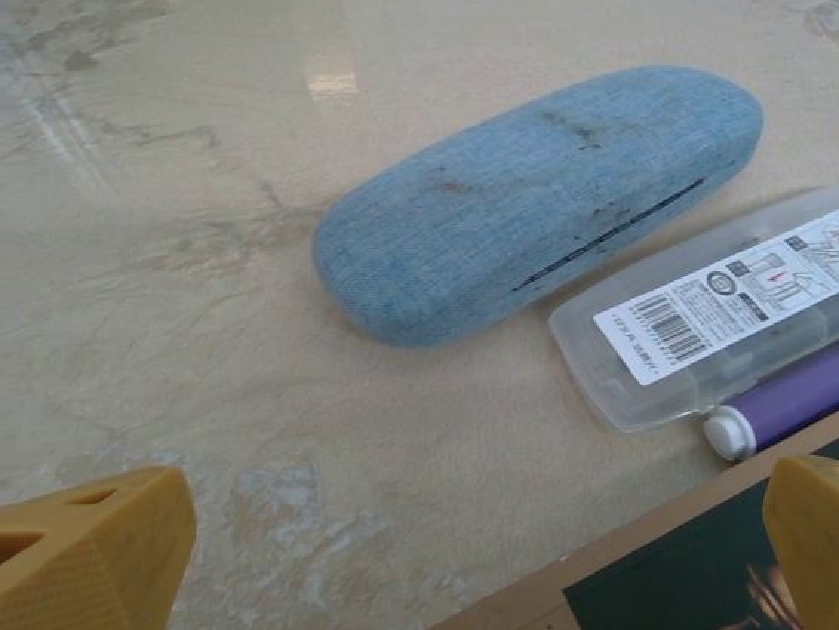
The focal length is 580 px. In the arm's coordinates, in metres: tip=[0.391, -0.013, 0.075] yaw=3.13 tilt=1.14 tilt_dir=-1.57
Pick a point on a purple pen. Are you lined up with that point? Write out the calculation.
Purple pen: pixel (838, 375)
Going straight down, the gripper lands at: (479, 571)
Offset right in the image ≈ 0.096 m
Offset up in the image ≈ 0.043 m
Image right, in the arm's axes = (cos(yaw), sin(yaw)) = (cos(3.13), sin(3.13)) = (-1.000, 0.012)
Image up, in the arm's axes = (-sin(yaw), cos(yaw)) = (-0.012, -1.000)
Move = offset right × image right + offset up × image up = 0.096 × (-1.000, 0.012) + 0.043 × (-0.012, -1.000) = (-0.097, -0.042) m
Goal = tip + move = (0.391, -0.013) + (-0.097, -0.042) = (0.294, -0.055) m
Length of the move = √((-0.097)² + (-0.042)²) = 0.106 m
Lined up (within 0.02 m)? 0.106 ≥ 0.02, so no
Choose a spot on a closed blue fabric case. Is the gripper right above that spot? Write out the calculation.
Closed blue fabric case: pixel (541, 197)
Going straight down, the gripper lands at: (479, 571)
Offset right in the image ≈ 0.018 m
Offset up in the image ≈ 0.087 m
Image right, in the arm's axes = (cos(yaw), sin(yaw)) = (cos(3.13), sin(3.13)) = (-1.000, 0.012)
Image up, in the arm's axes = (-sin(yaw), cos(yaw)) = (-0.012, -1.000)
Move = offset right × image right + offset up × image up = 0.018 × (-1.000, 0.012) + 0.087 × (-0.012, -1.000) = (-0.019, -0.087) m
Goal = tip + move = (0.391, -0.013) + (-0.019, -0.087) = (0.372, -0.100) m
Length of the move = √((-0.019)² + (-0.087)²) = 0.089 m
Lined up (within 0.02 m)? 0.089 ≥ 0.02, so no
